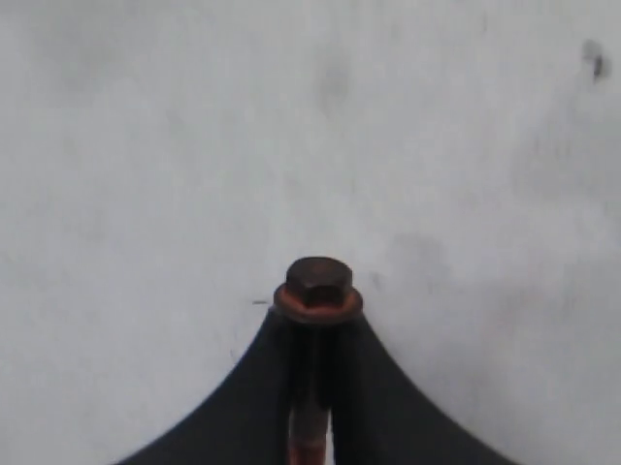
please estimate depth for the held bolt @ (317, 288)
Give it in inches. -> approximately 3.9 in
please estimate depth for the spot at pixel (191, 357)
Give it in inches. -> approximately 5.6 in
please estimate depth for the spot at pixel (289, 330)
Give it in inches. -> approximately 4.0 in
